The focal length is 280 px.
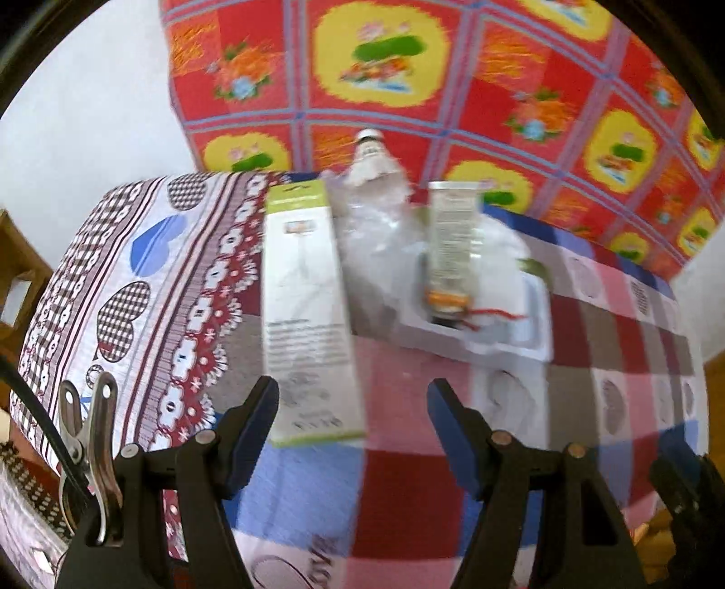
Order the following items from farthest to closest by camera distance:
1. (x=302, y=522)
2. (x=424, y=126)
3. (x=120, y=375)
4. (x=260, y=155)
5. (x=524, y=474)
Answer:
1. (x=260, y=155)
2. (x=424, y=126)
3. (x=120, y=375)
4. (x=302, y=522)
5. (x=524, y=474)

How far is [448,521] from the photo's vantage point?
13.3cm

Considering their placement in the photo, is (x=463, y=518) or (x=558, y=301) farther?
(x=558, y=301)

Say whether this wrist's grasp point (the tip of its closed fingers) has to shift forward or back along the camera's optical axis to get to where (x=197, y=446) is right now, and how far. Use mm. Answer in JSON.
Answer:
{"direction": "back", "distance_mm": 66}

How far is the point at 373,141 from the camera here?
221 millimetres

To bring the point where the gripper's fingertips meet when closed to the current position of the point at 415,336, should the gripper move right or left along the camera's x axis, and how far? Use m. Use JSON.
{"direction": "right", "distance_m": 0.039}

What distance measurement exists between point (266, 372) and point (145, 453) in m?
0.085

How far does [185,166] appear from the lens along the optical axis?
0.275 metres

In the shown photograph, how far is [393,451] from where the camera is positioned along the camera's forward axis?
0.158m

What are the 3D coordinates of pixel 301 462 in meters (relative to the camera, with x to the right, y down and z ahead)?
(-0.032, 0.095, 0.151)

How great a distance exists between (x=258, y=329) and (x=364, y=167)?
0.500 feet

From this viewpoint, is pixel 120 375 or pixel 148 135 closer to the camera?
pixel 120 375

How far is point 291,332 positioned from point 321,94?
0.217m

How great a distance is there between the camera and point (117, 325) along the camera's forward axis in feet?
0.606

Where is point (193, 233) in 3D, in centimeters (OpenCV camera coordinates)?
(-15.9, -7.4, 23.8)

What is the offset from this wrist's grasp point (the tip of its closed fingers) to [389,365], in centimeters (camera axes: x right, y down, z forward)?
(2.5, 0.5, 5.5)

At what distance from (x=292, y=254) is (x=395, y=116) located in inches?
6.68

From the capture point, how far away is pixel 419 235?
8.36 inches

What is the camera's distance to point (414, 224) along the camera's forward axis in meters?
0.217

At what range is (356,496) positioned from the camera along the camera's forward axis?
0.466 feet

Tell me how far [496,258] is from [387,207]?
0.099 meters

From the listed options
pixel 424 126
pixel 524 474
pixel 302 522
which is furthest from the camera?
pixel 424 126

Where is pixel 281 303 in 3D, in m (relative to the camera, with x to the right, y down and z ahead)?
(-0.043, -0.002, 0.163)

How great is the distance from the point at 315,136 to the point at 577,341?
0.330m

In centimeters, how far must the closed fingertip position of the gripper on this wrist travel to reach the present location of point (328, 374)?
1.8

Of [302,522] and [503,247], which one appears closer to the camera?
[302,522]

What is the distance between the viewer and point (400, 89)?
0.621 ft
